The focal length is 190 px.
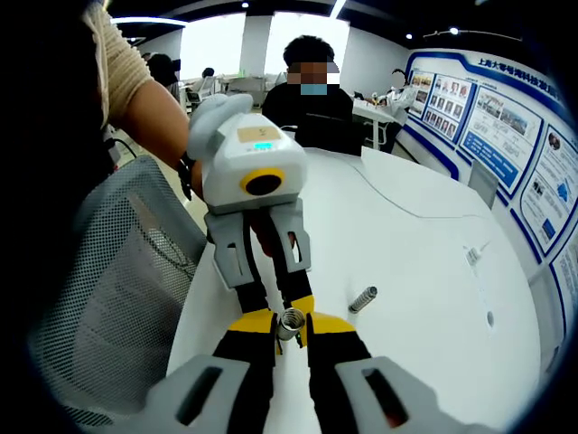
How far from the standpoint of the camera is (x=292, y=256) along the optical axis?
15.1cm

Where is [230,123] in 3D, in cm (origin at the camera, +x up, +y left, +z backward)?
(6.6, 4.1, -10.8)

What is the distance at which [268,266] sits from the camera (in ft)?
0.86

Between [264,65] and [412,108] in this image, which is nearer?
[412,108]

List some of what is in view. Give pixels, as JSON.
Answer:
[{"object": "mesh chair", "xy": [117, 270]}]

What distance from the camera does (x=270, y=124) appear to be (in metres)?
0.11

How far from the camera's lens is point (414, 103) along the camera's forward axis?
2623 millimetres

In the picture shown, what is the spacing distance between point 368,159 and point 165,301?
2.197 feet

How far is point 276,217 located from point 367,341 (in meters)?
0.20

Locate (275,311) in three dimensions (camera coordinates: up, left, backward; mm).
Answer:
(-108, 21, -218)

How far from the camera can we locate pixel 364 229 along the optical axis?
344mm

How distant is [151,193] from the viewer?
192mm

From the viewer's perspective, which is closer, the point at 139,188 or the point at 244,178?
the point at 244,178

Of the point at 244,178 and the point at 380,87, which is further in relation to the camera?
the point at 380,87

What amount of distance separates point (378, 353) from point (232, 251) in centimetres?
21.9

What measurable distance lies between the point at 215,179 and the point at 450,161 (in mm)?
3064

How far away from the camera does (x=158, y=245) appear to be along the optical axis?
8.96 inches

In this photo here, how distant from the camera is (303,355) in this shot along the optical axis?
0.18 meters
